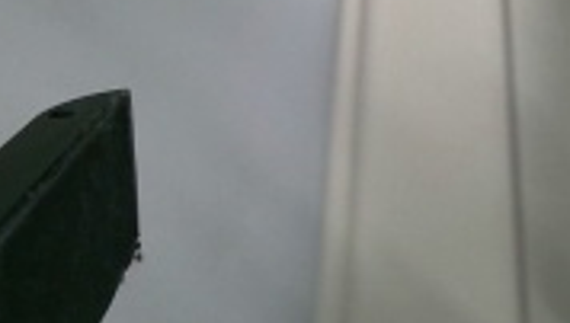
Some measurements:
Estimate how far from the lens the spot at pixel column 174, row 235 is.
roughly 7 inches
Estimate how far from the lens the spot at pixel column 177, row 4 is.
roughly 8 inches
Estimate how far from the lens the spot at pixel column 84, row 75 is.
roughly 7 inches
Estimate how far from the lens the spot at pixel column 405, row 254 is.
roughly 6 inches
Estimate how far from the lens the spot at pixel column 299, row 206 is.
roughly 7 inches
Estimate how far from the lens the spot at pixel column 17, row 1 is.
roughly 7 inches
